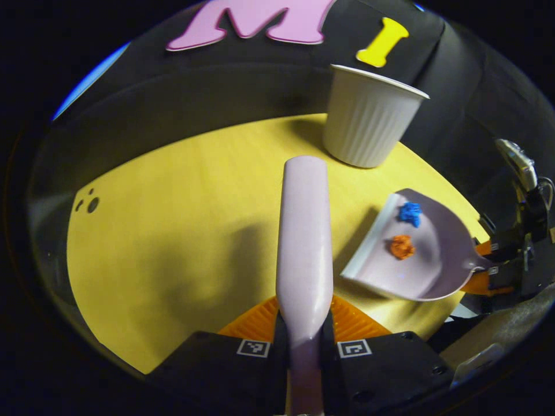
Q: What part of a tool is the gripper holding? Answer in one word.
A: Handle
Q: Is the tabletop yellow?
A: Yes, it is yellow.
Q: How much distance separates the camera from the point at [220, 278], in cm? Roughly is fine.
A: 24
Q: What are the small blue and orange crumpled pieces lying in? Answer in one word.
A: Dustpan
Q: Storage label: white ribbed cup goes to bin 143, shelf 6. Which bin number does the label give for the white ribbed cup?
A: The label says the white ribbed cup goes to bin 143.
